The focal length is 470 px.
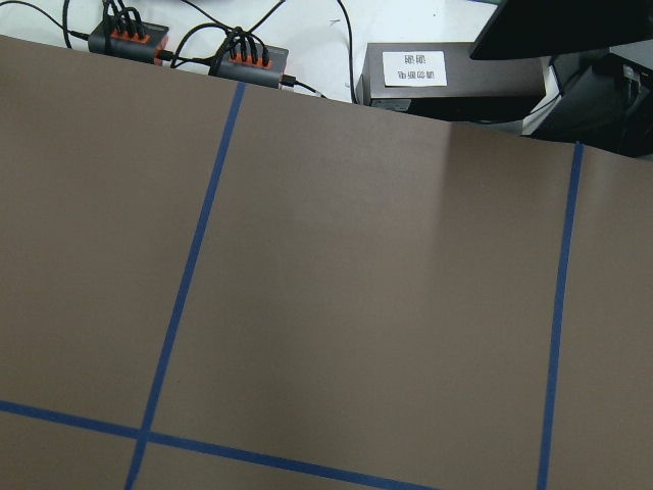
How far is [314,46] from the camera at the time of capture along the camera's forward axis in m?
0.682

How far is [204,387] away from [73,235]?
0.216 m

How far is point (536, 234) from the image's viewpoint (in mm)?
528

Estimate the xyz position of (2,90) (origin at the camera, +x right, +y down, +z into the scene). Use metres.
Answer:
(-0.374, -0.176, 0.539)

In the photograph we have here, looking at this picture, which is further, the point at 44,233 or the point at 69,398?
the point at 44,233

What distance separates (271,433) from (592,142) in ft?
1.817

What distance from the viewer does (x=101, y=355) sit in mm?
483

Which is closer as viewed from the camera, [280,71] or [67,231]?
[67,231]

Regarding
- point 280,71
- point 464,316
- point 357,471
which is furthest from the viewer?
point 280,71

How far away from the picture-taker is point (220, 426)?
473mm

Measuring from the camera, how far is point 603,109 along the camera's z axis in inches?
24.90

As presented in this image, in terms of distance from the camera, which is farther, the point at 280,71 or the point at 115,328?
the point at 280,71

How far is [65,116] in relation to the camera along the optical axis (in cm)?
53.6

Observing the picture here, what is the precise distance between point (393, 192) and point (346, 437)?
26.5 cm

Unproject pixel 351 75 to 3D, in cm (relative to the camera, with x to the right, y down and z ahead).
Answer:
(3.4, -24.1, 67.6)

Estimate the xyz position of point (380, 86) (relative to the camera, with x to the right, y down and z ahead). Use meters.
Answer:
(0.066, -0.199, 0.596)

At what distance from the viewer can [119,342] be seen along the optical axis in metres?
0.486

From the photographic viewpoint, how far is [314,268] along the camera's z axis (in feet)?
1.675

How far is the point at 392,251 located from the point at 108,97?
14.54 inches

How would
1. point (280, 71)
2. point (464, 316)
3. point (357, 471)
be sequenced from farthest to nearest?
point (280, 71) → point (464, 316) → point (357, 471)

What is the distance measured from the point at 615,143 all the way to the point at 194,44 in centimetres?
59.8

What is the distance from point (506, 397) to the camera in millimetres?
490

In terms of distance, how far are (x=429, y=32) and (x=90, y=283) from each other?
0.569 m
